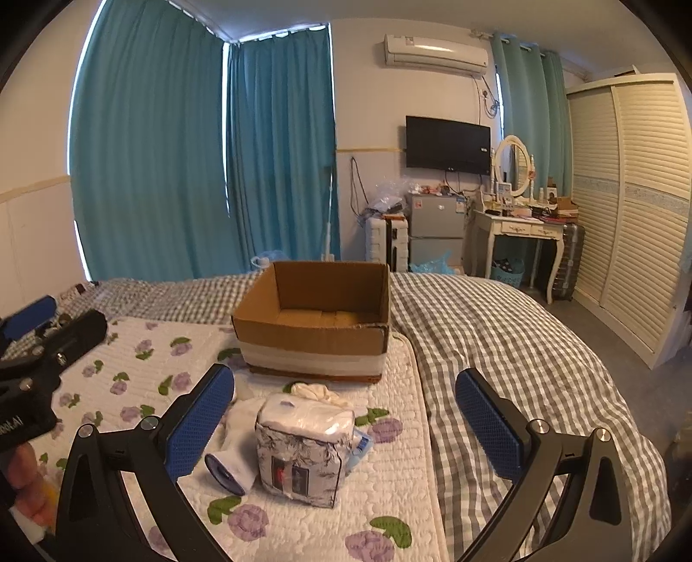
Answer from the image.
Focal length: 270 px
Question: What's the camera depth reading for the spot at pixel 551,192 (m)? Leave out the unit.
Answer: 1.7

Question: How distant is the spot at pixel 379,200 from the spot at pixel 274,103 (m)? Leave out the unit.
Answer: 1.3

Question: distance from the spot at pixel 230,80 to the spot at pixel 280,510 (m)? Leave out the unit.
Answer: 2.7

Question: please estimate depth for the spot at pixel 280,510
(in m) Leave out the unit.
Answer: 0.2

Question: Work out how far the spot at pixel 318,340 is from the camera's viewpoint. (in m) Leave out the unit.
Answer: 0.3

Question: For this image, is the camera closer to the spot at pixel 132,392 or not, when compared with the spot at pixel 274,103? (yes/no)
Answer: Yes.

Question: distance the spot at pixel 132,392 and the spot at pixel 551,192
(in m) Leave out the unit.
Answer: 2.8

